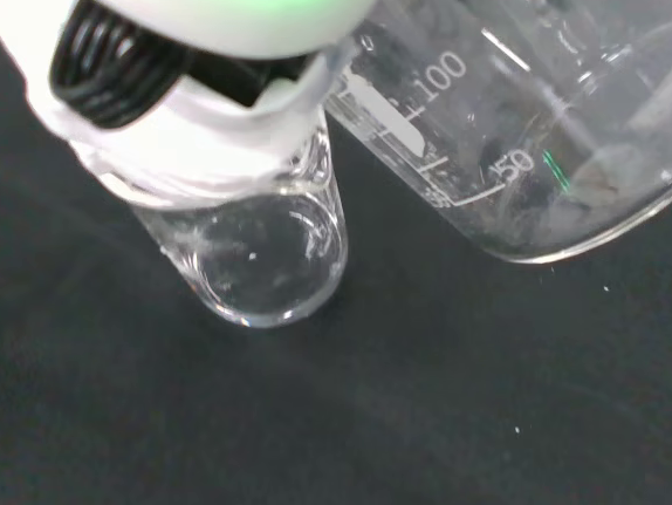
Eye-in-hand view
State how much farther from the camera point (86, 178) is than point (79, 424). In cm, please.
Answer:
5.0
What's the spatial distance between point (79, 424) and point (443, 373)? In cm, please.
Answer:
13.2
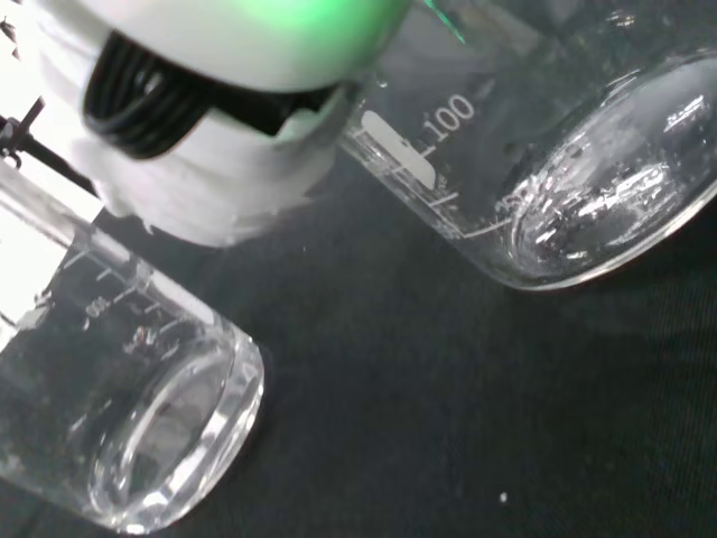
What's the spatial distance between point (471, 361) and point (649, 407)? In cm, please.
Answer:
4.1
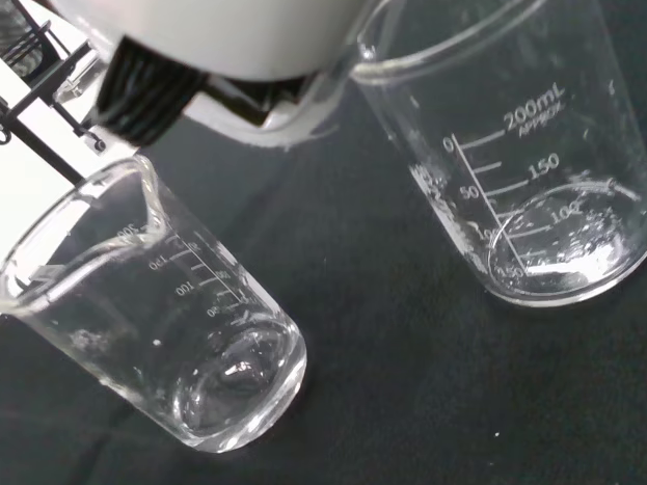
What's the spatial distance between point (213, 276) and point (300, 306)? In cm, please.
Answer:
6.8
